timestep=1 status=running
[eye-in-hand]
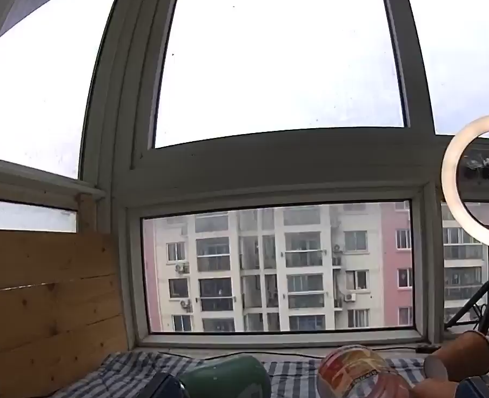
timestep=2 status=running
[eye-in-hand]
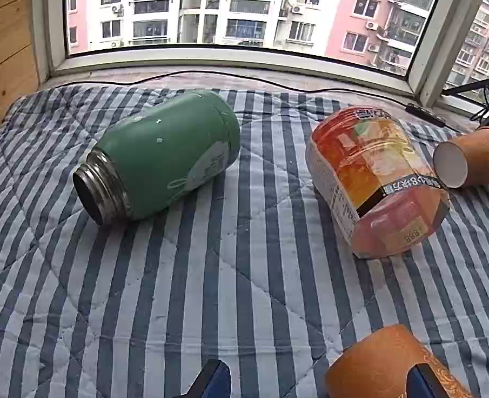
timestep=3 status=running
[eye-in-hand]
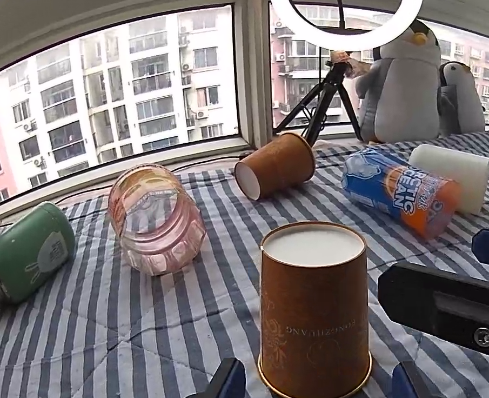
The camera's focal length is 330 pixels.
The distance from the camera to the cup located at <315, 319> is 5.8 inches.
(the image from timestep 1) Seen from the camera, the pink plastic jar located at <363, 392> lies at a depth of 10.0 inches.
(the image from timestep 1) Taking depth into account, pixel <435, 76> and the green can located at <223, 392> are 32.5 inches apart.
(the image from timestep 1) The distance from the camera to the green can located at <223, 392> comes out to 12.7 inches.
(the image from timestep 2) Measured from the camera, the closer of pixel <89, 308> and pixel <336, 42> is pixel <89, 308>.
